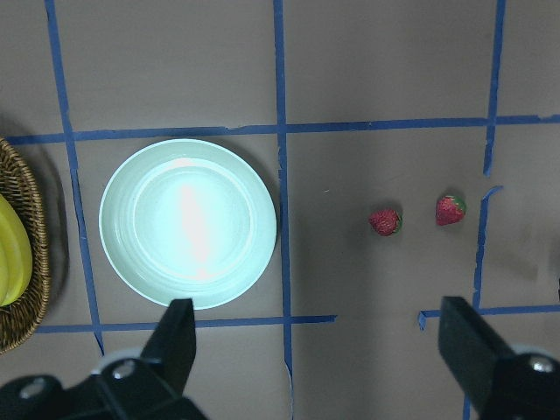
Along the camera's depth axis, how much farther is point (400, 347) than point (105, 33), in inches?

3.5 in

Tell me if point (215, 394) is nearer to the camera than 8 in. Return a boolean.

false

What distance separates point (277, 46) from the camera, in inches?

17.4 in

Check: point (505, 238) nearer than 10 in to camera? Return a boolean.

false

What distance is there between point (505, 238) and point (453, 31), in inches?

9.8 in

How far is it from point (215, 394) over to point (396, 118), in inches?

16.2 in

